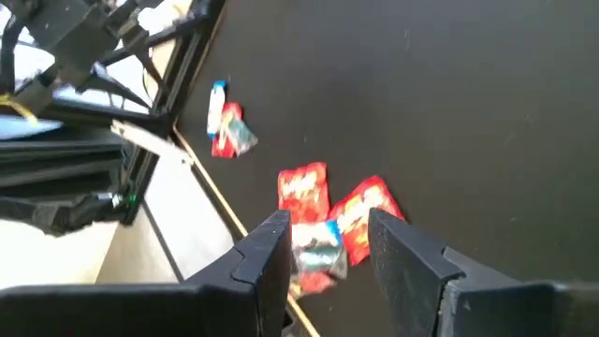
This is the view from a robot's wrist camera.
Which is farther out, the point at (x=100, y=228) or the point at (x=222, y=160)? the point at (x=100, y=228)
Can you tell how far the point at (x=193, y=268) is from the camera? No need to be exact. 2028 mm
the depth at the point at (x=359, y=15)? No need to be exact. 354 mm
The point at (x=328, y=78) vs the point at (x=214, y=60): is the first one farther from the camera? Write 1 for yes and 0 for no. 0
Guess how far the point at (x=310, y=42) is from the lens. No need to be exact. 398 mm
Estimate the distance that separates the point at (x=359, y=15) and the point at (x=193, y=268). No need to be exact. 2044 mm
